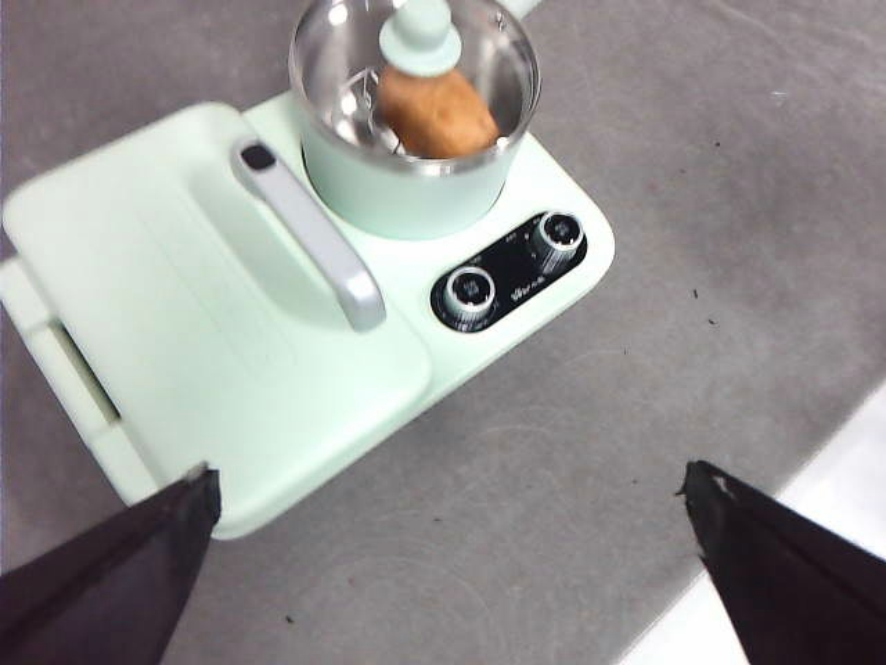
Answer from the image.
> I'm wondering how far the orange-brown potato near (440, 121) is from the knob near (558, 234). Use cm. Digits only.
11.7
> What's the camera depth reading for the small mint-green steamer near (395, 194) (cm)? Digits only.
39.1
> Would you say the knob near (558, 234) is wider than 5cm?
No.
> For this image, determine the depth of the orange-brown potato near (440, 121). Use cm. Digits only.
39.4
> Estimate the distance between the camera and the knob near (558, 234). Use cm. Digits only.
44.8
